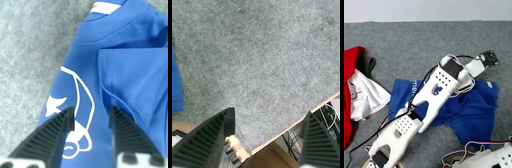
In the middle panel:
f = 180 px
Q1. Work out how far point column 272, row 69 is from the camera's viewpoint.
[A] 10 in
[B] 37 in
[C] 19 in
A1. [A] 10 in

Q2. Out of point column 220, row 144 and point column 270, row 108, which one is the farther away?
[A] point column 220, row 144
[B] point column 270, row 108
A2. [B] point column 270, row 108

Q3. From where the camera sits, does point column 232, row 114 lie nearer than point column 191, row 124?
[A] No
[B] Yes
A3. [B] Yes

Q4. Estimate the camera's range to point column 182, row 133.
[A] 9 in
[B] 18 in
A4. [A] 9 in

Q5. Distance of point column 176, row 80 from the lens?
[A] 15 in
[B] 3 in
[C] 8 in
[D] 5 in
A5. [C] 8 in

